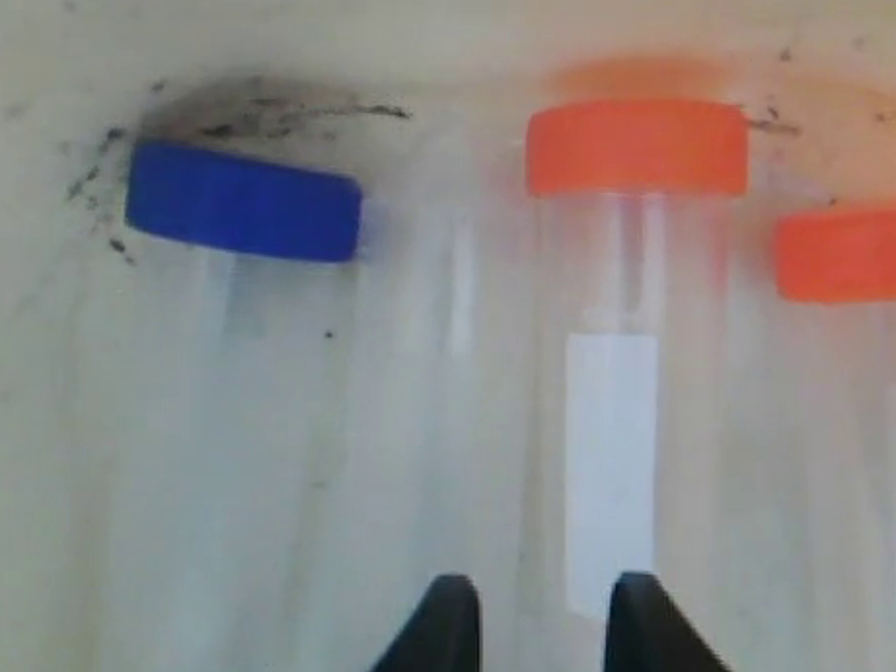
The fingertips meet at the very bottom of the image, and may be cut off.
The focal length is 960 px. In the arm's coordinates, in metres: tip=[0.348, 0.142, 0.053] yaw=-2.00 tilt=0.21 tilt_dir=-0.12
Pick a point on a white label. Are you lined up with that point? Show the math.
White label: at (612, 431)
Where the gripper would land: (561, 524)
Offset right in the picture ≈ 0.009 m
Offset up in the picture ≈ 0.017 m
Picture right, in the arm's axes = (cos(yaw), sin(yaw)) = (cos(-2.00), sin(-2.00)) = (-0.416, -0.909)
Picture up, in the arm's axes = (-sin(yaw), cos(yaw)) = (0.909, -0.416)
Move = offset right × picture right + offset up × picture up = 0.009 × (-0.416, -0.909) + 0.017 × (0.909, -0.416) = (0.012, -0.015) m
New position = tip + move = (0.348, 0.142) + (0.012, -0.015) = (0.360, 0.127) m
Distance to move = √(0.012² + (-0.015)²) = 0.019 m
Lined up (within 0.02 m)? 0.019 < 0.02, so yes
